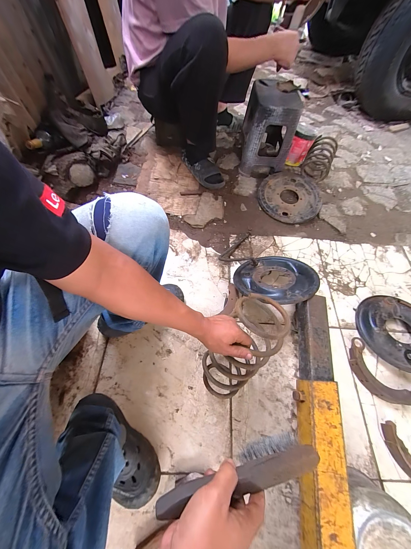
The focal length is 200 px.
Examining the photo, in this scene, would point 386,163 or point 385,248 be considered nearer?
point 385,248

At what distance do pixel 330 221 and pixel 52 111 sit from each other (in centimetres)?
129.8

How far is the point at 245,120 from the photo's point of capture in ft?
3.469

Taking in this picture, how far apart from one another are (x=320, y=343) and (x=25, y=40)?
145.8 centimetres

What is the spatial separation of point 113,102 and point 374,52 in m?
1.508

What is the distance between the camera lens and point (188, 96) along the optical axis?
63.9 centimetres

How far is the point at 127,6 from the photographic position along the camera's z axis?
1.997 feet

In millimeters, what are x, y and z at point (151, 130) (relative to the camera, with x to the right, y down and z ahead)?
(-318, -842, 1151)

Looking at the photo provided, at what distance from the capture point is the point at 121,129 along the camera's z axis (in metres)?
1.087

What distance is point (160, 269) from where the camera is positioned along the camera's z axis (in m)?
0.480

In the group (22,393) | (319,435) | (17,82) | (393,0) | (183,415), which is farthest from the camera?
(393,0)

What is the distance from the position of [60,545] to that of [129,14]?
1.176m

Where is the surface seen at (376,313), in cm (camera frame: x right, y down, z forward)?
(61.3, 14.1, 70.3)

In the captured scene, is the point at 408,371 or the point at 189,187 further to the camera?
the point at 189,187

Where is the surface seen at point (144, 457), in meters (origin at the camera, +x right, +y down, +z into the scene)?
(-0.148, 0.447, 0.480)

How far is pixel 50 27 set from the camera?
0.820m

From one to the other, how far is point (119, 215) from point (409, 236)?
1.233m

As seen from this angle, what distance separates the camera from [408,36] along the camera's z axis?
0.985 m

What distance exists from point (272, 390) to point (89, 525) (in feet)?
1.619

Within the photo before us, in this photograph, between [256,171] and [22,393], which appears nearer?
[22,393]

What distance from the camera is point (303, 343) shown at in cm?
54.8

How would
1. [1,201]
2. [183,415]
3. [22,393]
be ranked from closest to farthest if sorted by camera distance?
[1,201]
[22,393]
[183,415]

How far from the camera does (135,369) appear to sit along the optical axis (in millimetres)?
610
